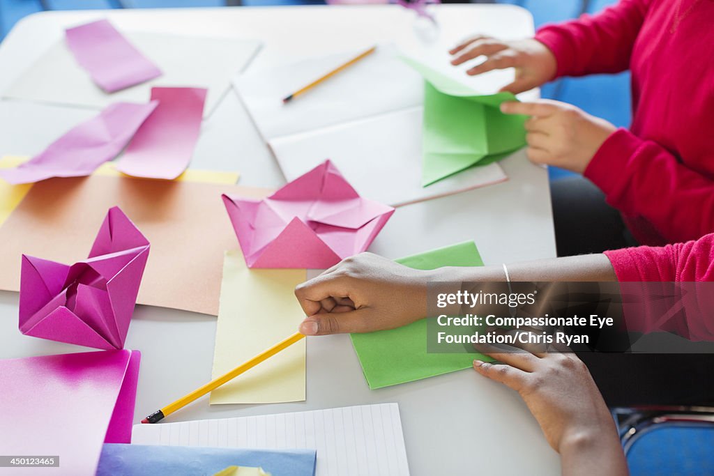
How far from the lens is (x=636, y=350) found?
0.82 metres

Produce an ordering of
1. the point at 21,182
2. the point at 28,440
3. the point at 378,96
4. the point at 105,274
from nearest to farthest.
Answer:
the point at 28,440, the point at 105,274, the point at 21,182, the point at 378,96

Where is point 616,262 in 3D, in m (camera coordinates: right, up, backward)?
(0.30, -0.03, -0.74)

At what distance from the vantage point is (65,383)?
604 millimetres

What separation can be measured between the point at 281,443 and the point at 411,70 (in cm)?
62

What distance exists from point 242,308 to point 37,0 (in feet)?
5.85

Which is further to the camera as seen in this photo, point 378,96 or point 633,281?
point 378,96

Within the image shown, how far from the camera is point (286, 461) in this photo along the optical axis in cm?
56

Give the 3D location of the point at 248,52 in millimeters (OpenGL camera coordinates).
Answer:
(-173, 296, -1021)

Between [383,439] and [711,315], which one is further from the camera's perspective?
[711,315]

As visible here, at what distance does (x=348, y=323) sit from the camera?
25.8 inches

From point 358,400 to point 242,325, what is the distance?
15 cm

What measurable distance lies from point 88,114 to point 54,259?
28cm

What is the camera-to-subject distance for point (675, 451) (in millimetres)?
1188

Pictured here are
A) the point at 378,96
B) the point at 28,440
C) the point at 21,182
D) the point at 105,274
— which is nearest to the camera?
the point at 28,440

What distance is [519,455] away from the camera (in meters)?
0.58

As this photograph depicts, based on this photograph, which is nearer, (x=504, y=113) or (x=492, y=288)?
(x=492, y=288)

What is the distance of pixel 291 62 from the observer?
1000mm

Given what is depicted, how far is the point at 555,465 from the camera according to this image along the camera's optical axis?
0.57 metres

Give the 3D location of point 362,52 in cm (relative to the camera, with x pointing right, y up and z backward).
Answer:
(1, 29, -100)

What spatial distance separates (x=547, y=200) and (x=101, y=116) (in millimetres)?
620

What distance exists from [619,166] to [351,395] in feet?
1.61

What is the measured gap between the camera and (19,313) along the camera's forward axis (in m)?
0.66
